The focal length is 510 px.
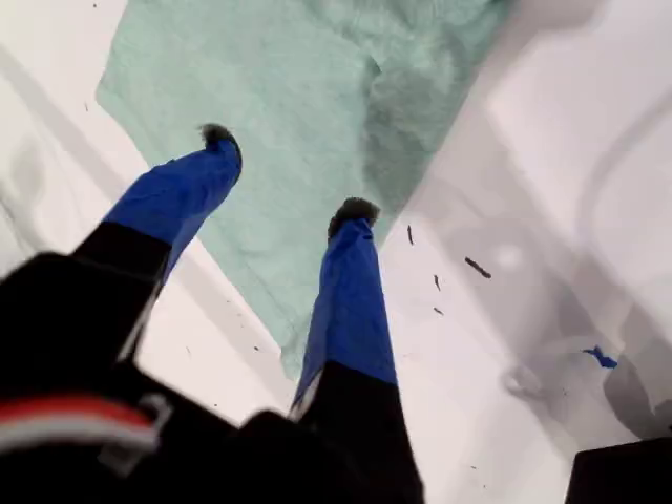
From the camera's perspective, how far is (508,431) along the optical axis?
302mm

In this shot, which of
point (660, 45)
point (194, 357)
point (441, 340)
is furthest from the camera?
point (194, 357)

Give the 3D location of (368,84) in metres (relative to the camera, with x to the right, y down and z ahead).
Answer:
(0.018, -0.087, 0.266)

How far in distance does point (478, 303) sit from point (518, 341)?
0.095ft

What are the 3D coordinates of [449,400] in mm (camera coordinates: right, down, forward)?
(71, 91, 315)

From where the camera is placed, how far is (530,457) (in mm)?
301

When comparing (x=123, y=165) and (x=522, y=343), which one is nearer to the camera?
(x=522, y=343)

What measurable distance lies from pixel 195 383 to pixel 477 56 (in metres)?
0.338

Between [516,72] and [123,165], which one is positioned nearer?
[516,72]

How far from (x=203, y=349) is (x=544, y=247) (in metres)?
0.279

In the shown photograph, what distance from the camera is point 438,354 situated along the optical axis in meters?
0.308

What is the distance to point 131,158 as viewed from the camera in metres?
0.405

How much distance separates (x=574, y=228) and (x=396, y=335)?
0.121 metres

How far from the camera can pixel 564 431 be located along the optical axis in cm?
28.5

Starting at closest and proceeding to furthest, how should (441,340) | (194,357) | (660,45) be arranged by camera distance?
1. (660,45)
2. (441,340)
3. (194,357)

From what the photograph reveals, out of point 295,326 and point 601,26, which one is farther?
point 295,326

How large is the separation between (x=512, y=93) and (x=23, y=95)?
419 millimetres

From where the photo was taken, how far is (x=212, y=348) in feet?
1.359

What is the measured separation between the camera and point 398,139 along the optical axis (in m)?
0.273

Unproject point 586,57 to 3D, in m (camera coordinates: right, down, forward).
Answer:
(0.110, -0.085, 0.225)

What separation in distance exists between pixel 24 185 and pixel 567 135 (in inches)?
19.37

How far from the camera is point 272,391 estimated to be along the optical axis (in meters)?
0.393

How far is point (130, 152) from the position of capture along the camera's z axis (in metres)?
0.404
